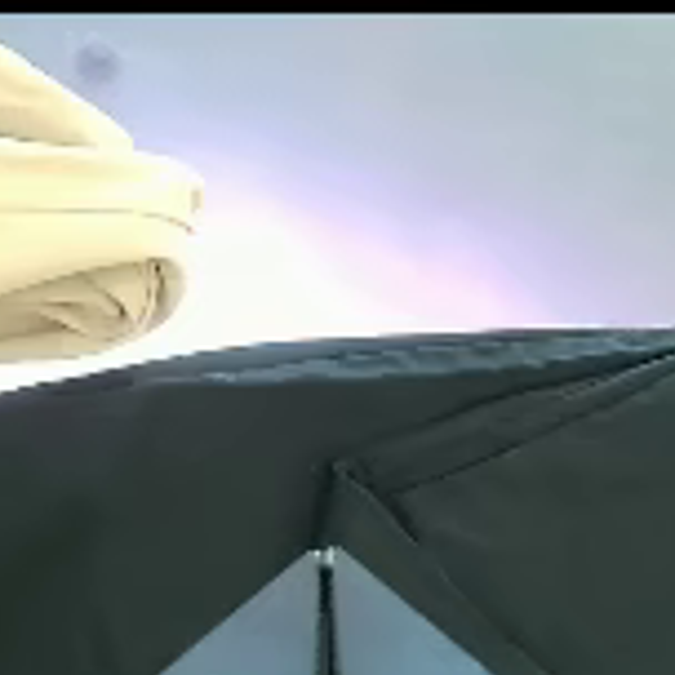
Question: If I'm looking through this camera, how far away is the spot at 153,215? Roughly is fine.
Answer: The camera is 415 millimeters from the spot at 153,215.

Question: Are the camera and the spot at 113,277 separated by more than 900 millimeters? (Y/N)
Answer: N.

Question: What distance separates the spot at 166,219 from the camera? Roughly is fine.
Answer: Roughly 419 millimeters from the viewpoint.

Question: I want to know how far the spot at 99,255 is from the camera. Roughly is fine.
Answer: 403 millimeters or so.

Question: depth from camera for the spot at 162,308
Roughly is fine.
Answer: Roughly 442 millimeters from the viewpoint.

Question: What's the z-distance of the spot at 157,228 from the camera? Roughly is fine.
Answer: Around 415 millimeters.

